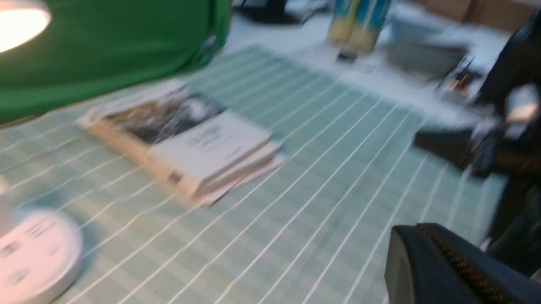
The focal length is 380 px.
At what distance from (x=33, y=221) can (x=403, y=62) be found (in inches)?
33.27

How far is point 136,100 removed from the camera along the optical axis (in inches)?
24.85

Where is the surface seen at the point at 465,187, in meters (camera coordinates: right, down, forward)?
(0.332, 0.052, 0.658)

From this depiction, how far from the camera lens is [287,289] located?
17.57 inches

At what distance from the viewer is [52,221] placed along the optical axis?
1.440 feet

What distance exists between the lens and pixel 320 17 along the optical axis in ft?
4.109

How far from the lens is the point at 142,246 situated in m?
0.461

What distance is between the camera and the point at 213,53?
0.880 meters

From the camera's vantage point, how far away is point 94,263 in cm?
43.7

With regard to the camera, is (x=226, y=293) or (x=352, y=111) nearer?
(x=226, y=293)

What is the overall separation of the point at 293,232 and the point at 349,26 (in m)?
0.688

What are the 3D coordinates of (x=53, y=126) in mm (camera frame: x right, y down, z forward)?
(-347, -48, 611)

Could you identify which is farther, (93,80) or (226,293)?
(93,80)

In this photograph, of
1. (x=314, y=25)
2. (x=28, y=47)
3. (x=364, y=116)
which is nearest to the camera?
(x=28, y=47)

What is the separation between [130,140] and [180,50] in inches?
12.34

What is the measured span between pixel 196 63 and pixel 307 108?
0.882 ft

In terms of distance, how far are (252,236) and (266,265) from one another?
47mm

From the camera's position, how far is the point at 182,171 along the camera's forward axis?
519mm

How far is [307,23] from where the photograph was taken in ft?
3.897

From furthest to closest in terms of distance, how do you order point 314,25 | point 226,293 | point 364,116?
1. point 314,25
2. point 364,116
3. point 226,293

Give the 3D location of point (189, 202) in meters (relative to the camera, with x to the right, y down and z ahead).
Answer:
(-0.115, 0.064, 0.529)

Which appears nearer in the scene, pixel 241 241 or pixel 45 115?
pixel 241 241

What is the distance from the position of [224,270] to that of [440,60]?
730 mm
